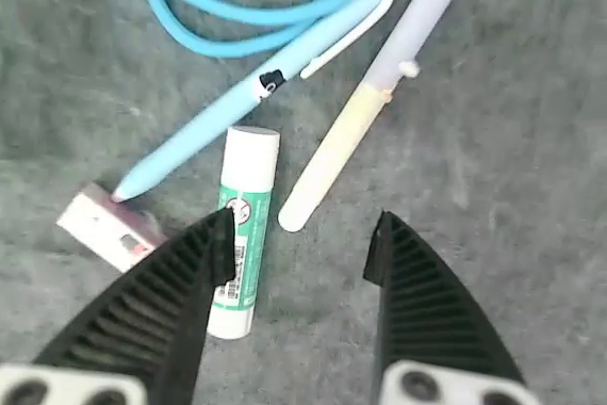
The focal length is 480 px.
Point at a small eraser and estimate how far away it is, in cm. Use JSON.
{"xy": [113, 230], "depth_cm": 18.9}
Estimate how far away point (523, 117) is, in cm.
19.9
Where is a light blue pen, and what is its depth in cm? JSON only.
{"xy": [266, 91], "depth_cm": 18.8}
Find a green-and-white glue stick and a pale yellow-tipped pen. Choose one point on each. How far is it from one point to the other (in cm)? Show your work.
Green-and-white glue stick: at (245, 230), depth ≈ 18.8 cm
Pale yellow-tipped pen: at (394, 59), depth ≈ 18.9 cm
Difference across the image ≈ 8.9 cm
Depth difference = 18.9 - 18.8 = 0.1 cm
Total distance = sqrt(difference across the image^2 + depth difference^2) = sqrt(8.9^2 + 0.1^2) = 8.9 cm
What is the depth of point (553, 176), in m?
0.201
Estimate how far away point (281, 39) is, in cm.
19.2
